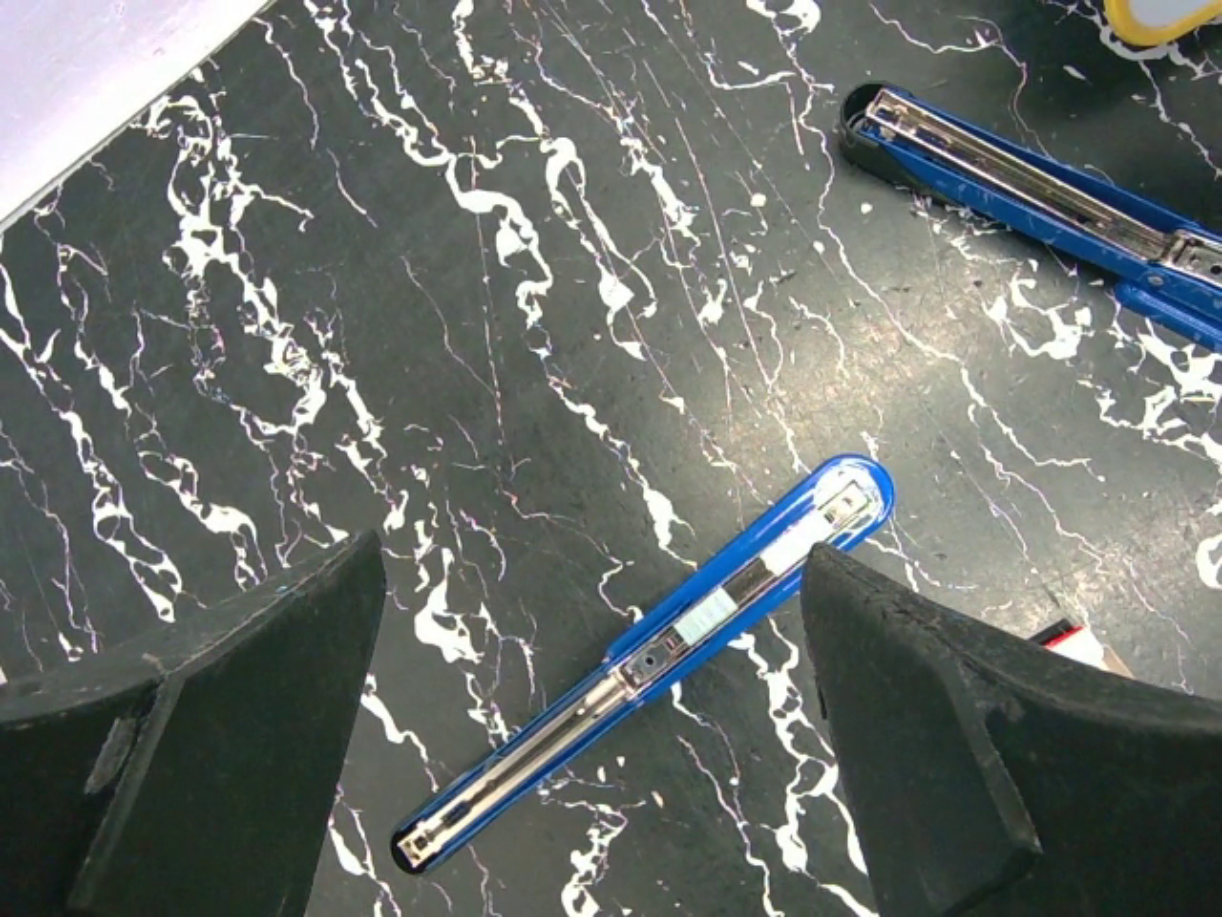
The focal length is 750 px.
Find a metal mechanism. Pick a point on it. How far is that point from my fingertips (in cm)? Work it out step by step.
Where the fingertips would meet: at (587, 558), depth ≈ 14.9 cm
Metal mechanism: at (659, 679), depth ≈ 32.4 cm
Ahead = object depth - fingertip depth = 32.4 - 14.9 = 17.5 cm
Right of the fingertips ≈ 2.9 cm
Down from the fingertips ≈ 7.4 cm
Straight-line distance = √(ahead² + right² + down²) = √(17.5² + 2.9² + 7.4²) = 19.2 cm
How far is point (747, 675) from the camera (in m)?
0.345
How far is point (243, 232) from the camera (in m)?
0.413
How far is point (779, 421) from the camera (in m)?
0.346
